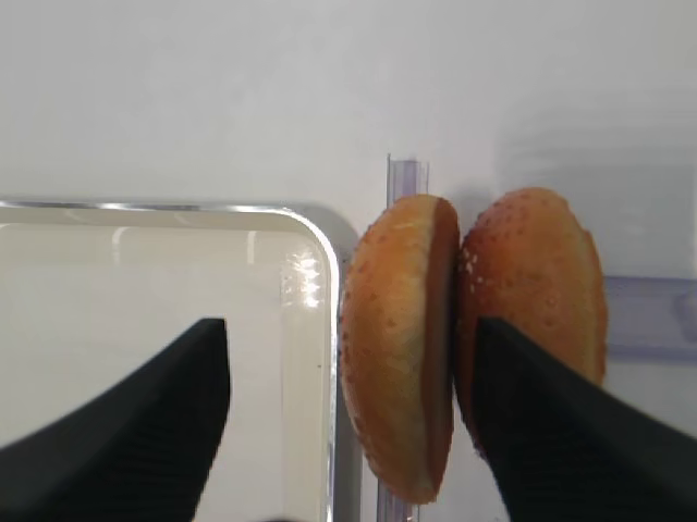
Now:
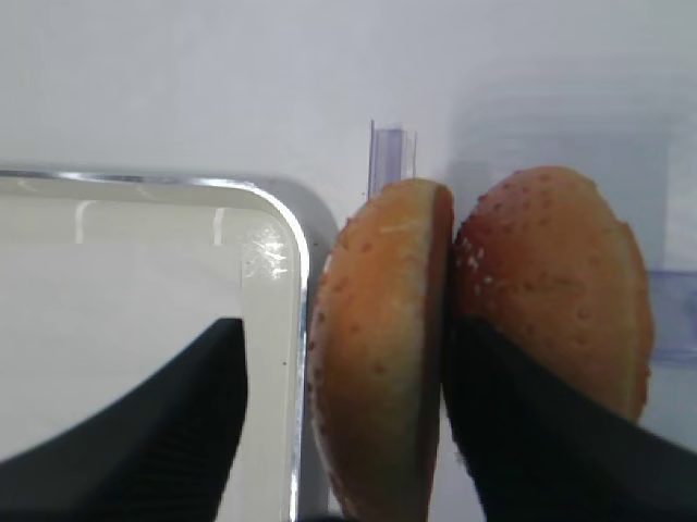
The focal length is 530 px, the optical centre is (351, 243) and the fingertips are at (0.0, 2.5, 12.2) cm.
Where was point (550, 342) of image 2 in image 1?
[526, 325]
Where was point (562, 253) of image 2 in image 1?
[534, 255]
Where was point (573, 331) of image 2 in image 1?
[543, 315]
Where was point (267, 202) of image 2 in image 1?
[299, 223]
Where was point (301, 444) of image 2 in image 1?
[335, 433]
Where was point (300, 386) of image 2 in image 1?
[333, 382]
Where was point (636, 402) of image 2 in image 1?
[597, 372]
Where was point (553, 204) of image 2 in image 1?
[529, 217]
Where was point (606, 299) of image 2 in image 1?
[567, 290]
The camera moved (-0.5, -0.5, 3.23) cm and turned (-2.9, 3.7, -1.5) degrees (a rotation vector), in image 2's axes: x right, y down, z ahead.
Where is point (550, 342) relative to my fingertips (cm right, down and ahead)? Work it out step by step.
In image 1: (526, 325)
Lens distortion: small
Without the rotation = (526, 325) rotated by (2.9, -3.7, 1.5) degrees = (486, 300)
Parallax in x = 486 - 550 = -64 px
Pixels from centre = 486 - 351 = 135 px
Depth = (focal length * move right - pixels from centre * move ahead) / parallax = (530 * (-0.5) - 135 * 3.23) / (-64) = (-265 - 436.05) / (-64) = -701.05 / (-64) = 11.0 cm
Right of the camera = (x - centre x) * depth / focal length = (550 - 351) * 11.0 / 530 = 4.1 cm
Down from the camera = (y - centre y) * depth / focal length = (342 - 243) * 11.0 / 530 = 2.1 cm
Offset = (right, down, depth) - fingertips = (4.1, 2.1, 11.0) - (0.0, 2.5, 12.2) = (4.1, -0.4, -1.2) cm
Between the fingers? maybe
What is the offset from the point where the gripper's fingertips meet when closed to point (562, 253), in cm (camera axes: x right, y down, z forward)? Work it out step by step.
In image 1: (534, 255)
Lens distortion: small
Without the rotation = (534, 255) rotated by (2.9, -3.7, 1.5) degrees = (496, 232)
Parallax in x = 496 - 562 = -66 px
Pixels from centre = 496 - 351 = 145 px
Depth = (focal length * move right - pixels from centre * move ahead) / parallax = (530 * (-0.5) - 145 * 3.23) / (-66) = (-265 - 468.35) / (-66) = -733.35 / (-66) = 11.1 cm
Right of the camera = (x - centre x) * depth / focal length = (562 - 351) * 11.1 / 530 = 4.4 cm
Down from the camera = (y - centre y) * depth / focal length = (253 - 243) * 11.1 / 530 = 0.2 cm
Offset = (right, down, depth) - fingertips = (4.4, 0.2, 11.1) - (0.0, 2.5, 12.2) = (4.4, -2.3, -1.1) cm
Between the fingers? no
